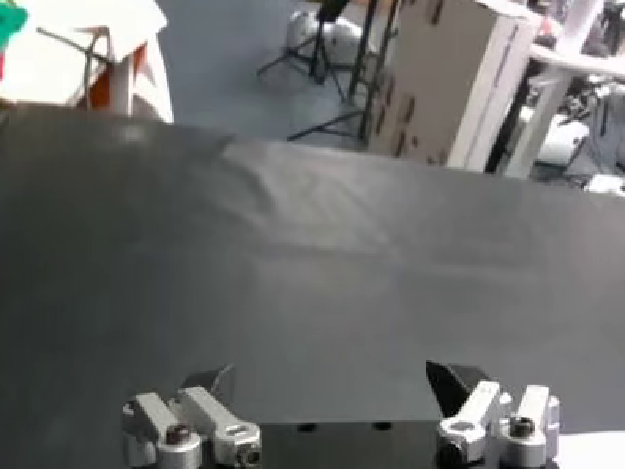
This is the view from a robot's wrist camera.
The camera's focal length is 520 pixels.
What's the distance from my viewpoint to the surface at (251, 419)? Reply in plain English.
The camera is separated from the surface at (251, 419) by 0.280 m.

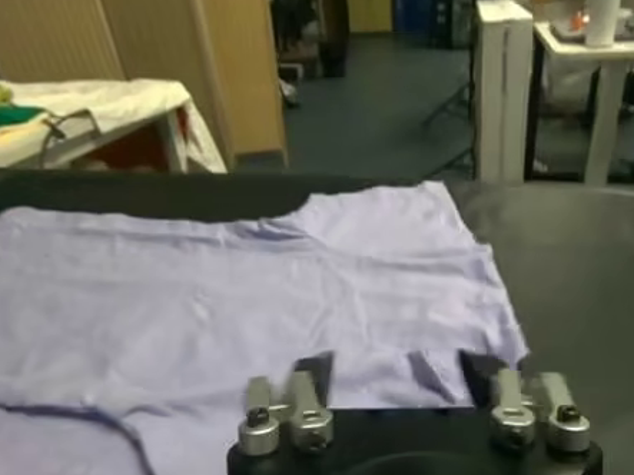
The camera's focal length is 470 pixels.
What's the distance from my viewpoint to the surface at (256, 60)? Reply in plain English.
The camera is separated from the surface at (256, 60) by 2.453 m.

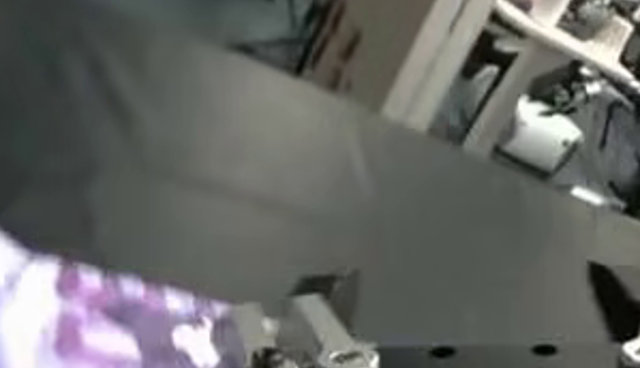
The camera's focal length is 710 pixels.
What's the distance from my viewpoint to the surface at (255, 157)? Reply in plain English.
The camera is separated from the surface at (255, 157) by 0.533 m.

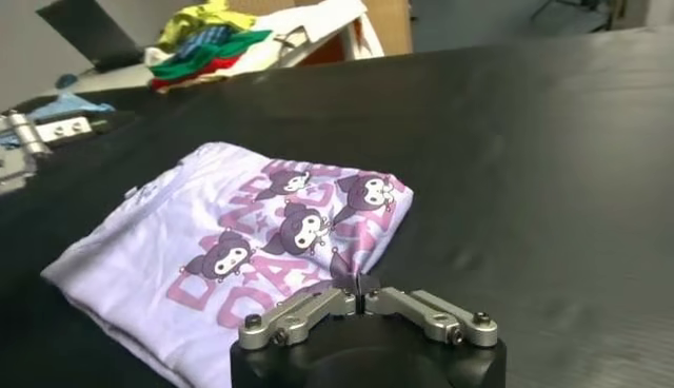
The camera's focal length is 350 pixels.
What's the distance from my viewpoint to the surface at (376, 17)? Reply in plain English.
The camera is separated from the surface at (376, 17) by 2.409 m.

